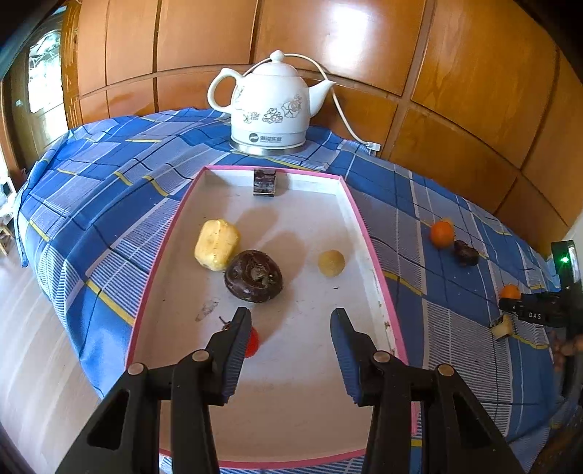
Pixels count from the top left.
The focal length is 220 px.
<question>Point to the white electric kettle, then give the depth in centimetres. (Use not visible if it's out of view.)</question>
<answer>x=272, y=108, 30.8 cm</answer>
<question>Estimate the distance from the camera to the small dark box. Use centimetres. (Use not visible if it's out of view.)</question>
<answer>25.4 cm</answer>
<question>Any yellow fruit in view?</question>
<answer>Yes</answer>
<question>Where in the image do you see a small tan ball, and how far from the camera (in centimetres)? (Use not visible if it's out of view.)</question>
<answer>x=331, y=263, 19.6 cm</answer>
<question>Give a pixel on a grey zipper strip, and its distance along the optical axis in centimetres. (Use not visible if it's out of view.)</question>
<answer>not visible</answer>
